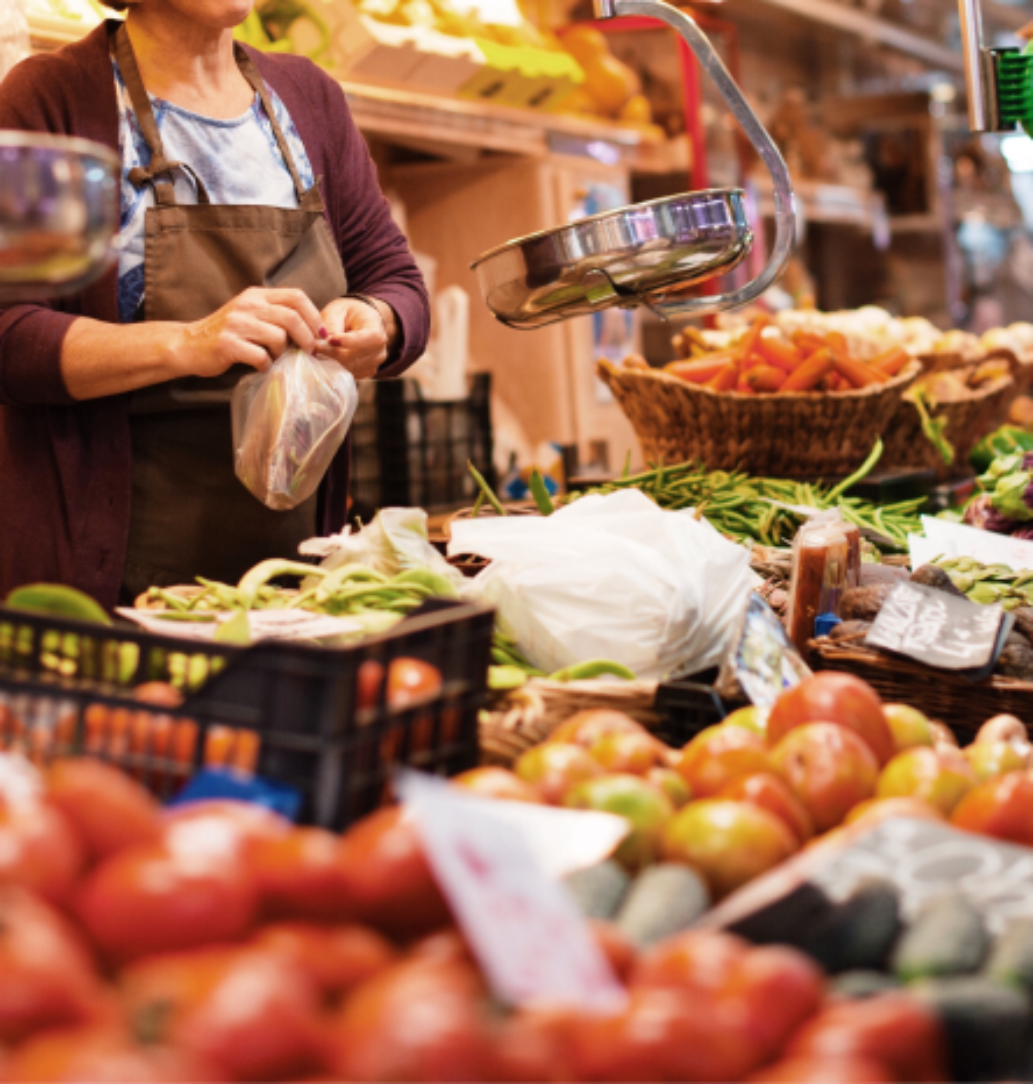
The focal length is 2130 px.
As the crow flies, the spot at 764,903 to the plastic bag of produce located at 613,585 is 1.7 feet.
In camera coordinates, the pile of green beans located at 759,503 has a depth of 8.0 feet.
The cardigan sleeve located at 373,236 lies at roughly 8.0 feet from the camera.
